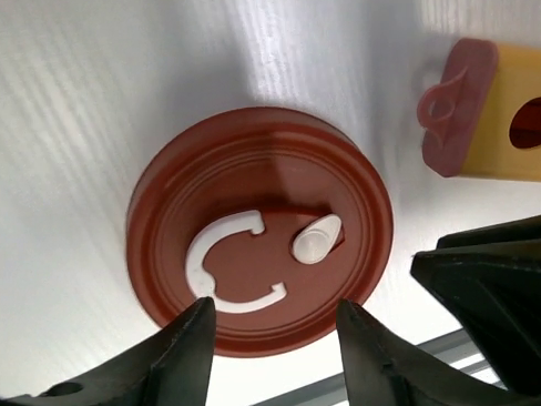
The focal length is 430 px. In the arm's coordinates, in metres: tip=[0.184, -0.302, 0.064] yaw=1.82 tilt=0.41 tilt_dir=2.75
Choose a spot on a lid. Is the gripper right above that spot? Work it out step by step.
Lid: at (258, 213)
Going straight down, the gripper lands at: (257, 257)
Gap right in the picture ~ 0.001 m
Gap up in the picture ~ 0.020 m
Picture right, in the arm's axes = (cos(yaw), sin(yaw)) = (cos(1.82), sin(1.82)) = (-0.247, 0.969)
Picture up, in the arm's axes = (-sin(yaw), cos(yaw)) = (-0.969, -0.247)
Move = gap right * picture right + gap up * picture up = 0.001 * (-0.247, 0.969) + 0.020 * (-0.969, -0.247) = (-0.020, -0.004) m
Goal = tip + move = (0.184, -0.302) + (-0.020, -0.004) = (0.164, -0.306) m
Distance to move = sqrt((-0.020)**2 + (-0.004)**2) = 0.02040 m
Lined up (within 0.02 m)? 0.02040 >= 0.02, so no
